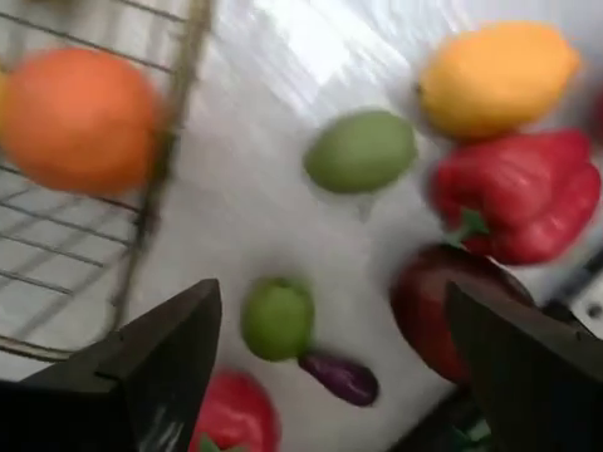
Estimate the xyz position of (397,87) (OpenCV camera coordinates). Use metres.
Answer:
(0.055, -0.080, 0.237)

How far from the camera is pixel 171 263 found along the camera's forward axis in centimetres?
25.5

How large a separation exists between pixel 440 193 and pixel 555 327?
160 millimetres

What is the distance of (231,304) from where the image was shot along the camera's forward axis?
0.259 metres

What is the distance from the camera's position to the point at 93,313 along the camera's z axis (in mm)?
261

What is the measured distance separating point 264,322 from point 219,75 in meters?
0.142

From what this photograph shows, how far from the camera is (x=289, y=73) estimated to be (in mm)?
235

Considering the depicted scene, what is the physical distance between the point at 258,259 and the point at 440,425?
160 mm

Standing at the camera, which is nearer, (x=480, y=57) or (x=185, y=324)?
(x=185, y=324)

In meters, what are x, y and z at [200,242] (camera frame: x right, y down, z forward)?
(-0.062, 0.010, 0.252)

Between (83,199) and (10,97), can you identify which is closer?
(10,97)

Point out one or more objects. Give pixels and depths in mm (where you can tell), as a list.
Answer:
- smaller green fruit [277, 319]: 221 mm
- dark red apple [440, 308]
- yellow lemon [496, 77]: 196 mm
- red bell pepper [516, 188]: 192 mm
- small purple eggplant [337, 376]: 248 mm

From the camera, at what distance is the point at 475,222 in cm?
21.2

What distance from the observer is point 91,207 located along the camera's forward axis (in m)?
0.248

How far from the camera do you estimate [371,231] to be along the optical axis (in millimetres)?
253

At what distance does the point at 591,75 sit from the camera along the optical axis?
0.241 metres

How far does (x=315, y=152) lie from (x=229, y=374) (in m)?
0.138

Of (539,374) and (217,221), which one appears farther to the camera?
(217,221)
